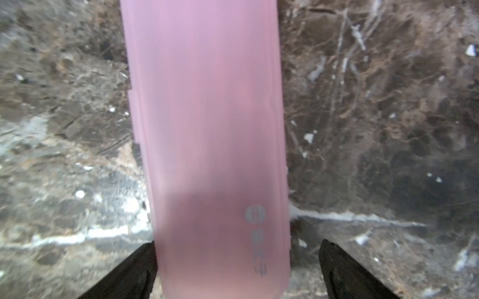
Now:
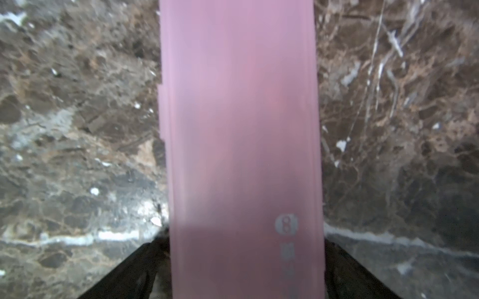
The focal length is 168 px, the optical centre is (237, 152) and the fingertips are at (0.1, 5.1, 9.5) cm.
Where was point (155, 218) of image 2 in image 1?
[141, 214]
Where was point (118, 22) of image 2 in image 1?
[81, 21]
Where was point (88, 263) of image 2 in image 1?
[83, 259]
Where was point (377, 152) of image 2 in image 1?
[341, 142]
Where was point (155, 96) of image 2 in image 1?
[128, 100]
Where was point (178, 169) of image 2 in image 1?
[155, 171]
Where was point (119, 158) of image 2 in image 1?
[100, 162]
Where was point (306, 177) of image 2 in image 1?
[272, 171]
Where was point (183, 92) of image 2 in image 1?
[153, 97]
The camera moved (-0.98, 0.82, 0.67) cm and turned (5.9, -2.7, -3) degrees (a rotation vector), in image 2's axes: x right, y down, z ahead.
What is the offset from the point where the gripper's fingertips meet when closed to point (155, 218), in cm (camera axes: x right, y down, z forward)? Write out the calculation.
Match in image 1: (141, 214)
Lens distortion: small
With the camera's turn undone = (141, 214) rotated by (-5.9, 2.7, 3) degrees = (144, 227)
Shift in x = 144 - 155 = -11 px
Pixels from centre = 144 - 237 = -93 px
Depth = (focal length * move right - pixels from centre * move ahead) / shift = (168 * (-0.98) - (-93) * 0.67) / (-11) = (-164.64 - (-62.31)) / (-11) = -102.33 / (-11) = 9.3 cm
Right of the camera ~ -4.6 cm
Down from the camera ~ 3.4 cm
From the fingertips = (right, down, depth) - fingertips = (-4.6, 3.4, 9.3) - (0.1, 5.1, 9.5) = (-4.7, -1.7, -0.2) cm
Is that point where the fingertips would close? maybe
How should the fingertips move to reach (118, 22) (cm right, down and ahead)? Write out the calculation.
Match in image 1: (81, 21)
Lens distortion: small
With the camera's turn undone = (81, 21) rotated by (-5.9, 2.7, 3) degrees = (111, 44)
Shift in y = 44 - 22 = 22 px
Pixels from centre = 44 - 152 = -108 px
Depth = (focal length * move down - pixels from centre * move ahead) / shift = (168 * 0.82 - (-108) * 0.67) / 22 = (137.76 - (-72.36)) / 22 = 210.12 / 22 = 9.6 cm
Right of the camera ~ -6.8 cm
Down from the camera ~ -6.9 cm
From the fingertips = (right, down, depth) - fingertips = (-6.8, -6.9, 9.6) - (0.1, 5.1, 9.5) = (-6.9, -12.0, 0.1) cm
Is that point where the fingertips would close? no
